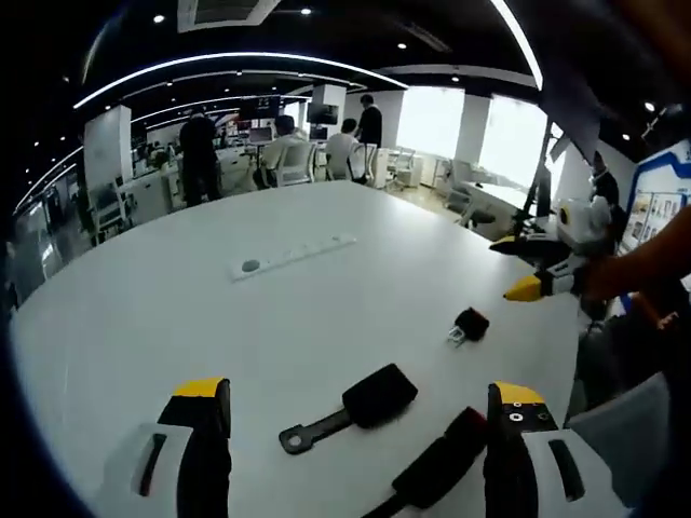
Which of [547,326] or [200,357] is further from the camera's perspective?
[547,326]

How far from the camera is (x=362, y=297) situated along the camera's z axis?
1.280 feet

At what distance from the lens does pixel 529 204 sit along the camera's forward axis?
0.762 metres

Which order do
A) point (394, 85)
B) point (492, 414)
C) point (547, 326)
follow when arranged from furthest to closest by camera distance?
point (394, 85), point (547, 326), point (492, 414)

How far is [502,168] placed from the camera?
3668 mm

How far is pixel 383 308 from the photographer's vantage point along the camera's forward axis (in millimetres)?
374

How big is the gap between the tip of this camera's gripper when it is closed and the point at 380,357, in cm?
18.7

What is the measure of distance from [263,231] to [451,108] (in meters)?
5.487

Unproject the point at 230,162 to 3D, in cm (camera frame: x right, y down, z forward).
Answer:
(-147.7, -131.2, 214.0)

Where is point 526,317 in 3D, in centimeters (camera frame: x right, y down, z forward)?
(35.9, 9.1, 38.3)

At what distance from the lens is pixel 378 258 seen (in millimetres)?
502

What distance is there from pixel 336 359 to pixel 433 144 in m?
5.611

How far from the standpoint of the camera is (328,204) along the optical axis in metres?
0.767

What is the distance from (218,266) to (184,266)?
9.6cm

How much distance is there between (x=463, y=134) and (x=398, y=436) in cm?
551.2

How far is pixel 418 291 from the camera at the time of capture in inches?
16.45

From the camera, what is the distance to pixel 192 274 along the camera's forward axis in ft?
1.265

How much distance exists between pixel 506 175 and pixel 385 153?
259.0cm

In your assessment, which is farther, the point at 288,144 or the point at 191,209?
the point at 288,144

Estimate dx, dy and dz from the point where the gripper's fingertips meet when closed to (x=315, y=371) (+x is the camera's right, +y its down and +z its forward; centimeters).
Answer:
(-5.5, 6.3, 14.9)

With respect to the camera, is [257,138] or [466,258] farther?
[257,138]

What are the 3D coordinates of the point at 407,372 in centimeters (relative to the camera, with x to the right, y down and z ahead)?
(6.6, 12.9, 27.6)

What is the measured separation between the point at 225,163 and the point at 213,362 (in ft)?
8.812

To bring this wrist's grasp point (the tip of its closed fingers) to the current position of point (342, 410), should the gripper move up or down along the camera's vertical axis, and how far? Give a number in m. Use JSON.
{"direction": "down", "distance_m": 0.093}

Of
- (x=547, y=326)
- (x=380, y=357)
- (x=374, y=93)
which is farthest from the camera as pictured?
(x=374, y=93)

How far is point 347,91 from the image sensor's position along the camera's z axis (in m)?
4.988

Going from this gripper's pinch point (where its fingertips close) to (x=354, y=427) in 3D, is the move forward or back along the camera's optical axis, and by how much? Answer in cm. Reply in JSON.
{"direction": "forward", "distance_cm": 9.4}
